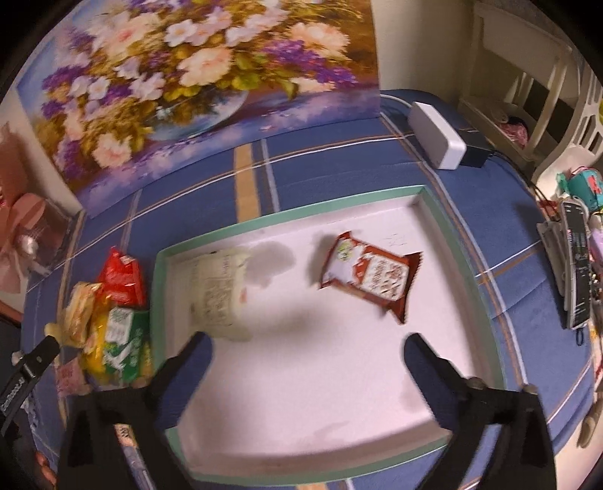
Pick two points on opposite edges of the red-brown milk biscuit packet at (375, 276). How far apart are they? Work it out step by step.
Physical size ≈ 7.3 cm
Endpoints: (325, 262), (410, 287)
Apparent size = sqrt((410 - 325)^2 + (287 - 262)^2) = 89 px
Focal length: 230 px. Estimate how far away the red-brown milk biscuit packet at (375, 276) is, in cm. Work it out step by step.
Depth = focal length * physical size / apparent size = 230 * 7.3 / 89 = 18.9 cm
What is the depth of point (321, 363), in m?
0.181
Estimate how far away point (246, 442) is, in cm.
15.7
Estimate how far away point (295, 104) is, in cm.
27.9
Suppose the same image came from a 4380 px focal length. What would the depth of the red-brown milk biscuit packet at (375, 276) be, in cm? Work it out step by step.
Depth = focal length * physical size / apparent size = 4380 * 7.3 / 89 = 359.3 cm
